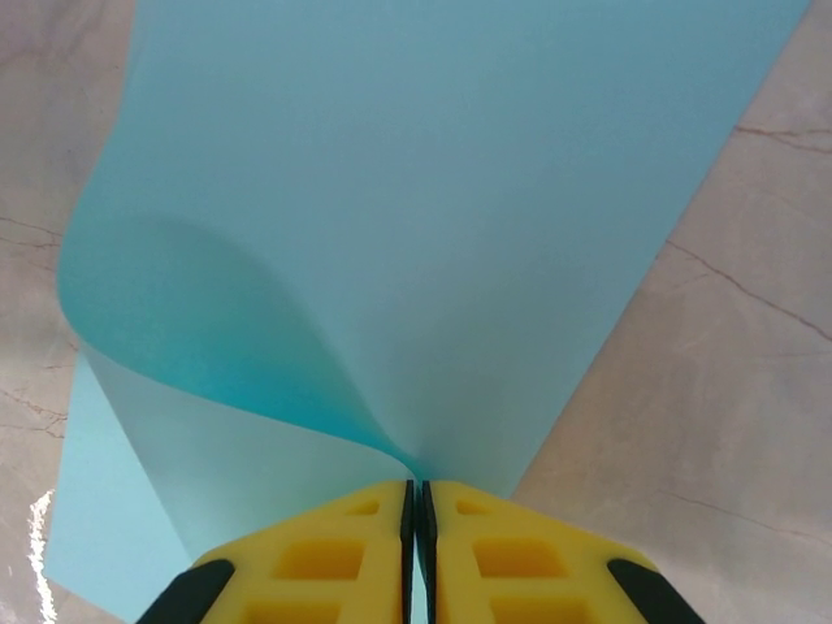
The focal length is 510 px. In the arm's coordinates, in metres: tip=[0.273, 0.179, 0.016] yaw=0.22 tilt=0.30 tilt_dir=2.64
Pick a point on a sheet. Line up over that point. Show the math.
Sheet: at (455, 195)
Spot straight below the gripper: (426, 482)
Offset right in the image ≈ 0.005 m
Offset up in the image ≈ 0.055 m
Image right, in the arm's axes = (cos(yaw), sin(yaw)) = (cos(0.22), sin(0.22)) = (0.976, 0.218)
Image up, in the arm's axes = (-sin(yaw), cos(yaw)) = (-0.218, 0.976)
Move = offset right · image right + offset up · image up = 0.005 · (0.976, 0.218) + 0.055 · (-0.218, 0.976) = (-0.007, 0.055) m
Goal = tip + move = (0.273, 0.179) + (-0.007, 0.055) = (0.266, 0.234) m
Distance to move = √((-0.007)² + 0.055²) = 0.055 m
Lined up before the move (within 0.02 m)? 0.055 ≥ 0.02, so no
